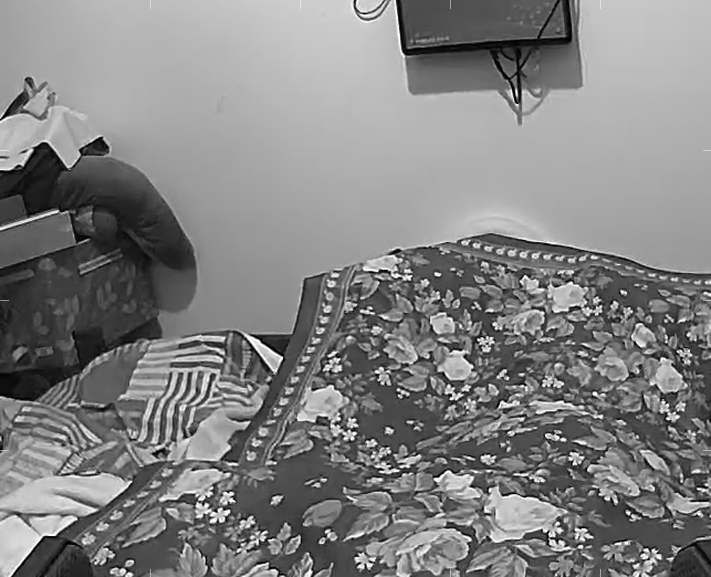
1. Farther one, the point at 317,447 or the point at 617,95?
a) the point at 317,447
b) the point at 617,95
b)
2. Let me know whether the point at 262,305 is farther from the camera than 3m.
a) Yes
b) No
b)
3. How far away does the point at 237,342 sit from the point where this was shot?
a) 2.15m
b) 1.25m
b)
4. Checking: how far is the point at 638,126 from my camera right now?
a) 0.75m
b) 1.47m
b)
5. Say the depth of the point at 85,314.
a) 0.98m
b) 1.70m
b)
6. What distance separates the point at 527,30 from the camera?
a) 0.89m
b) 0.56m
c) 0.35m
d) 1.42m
d)
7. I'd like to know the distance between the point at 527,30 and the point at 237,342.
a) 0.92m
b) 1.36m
a)
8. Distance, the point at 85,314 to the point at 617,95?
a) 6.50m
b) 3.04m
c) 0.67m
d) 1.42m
d)
